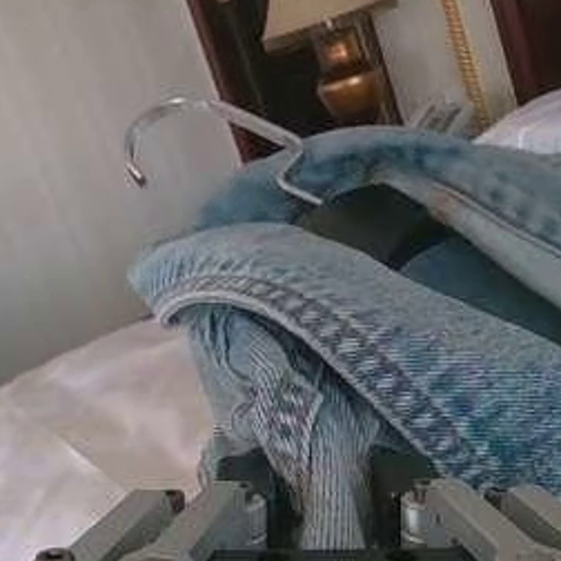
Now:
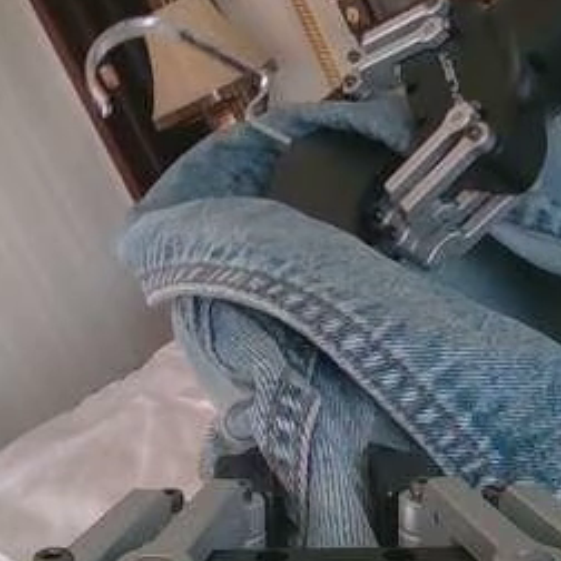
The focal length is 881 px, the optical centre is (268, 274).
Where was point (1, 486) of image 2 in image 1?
[76, 383]
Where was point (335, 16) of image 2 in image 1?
out of view
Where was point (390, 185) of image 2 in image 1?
moved
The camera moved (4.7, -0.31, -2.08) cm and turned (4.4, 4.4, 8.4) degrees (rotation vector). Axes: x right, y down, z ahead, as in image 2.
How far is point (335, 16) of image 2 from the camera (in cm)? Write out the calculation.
Same point in image 1: out of view, so can't triangulate
Depth ≈ 250.3 cm
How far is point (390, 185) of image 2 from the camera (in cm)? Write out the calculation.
Same point in image 1: it moved, so can't triangulate
Depth ≈ 32.4 cm
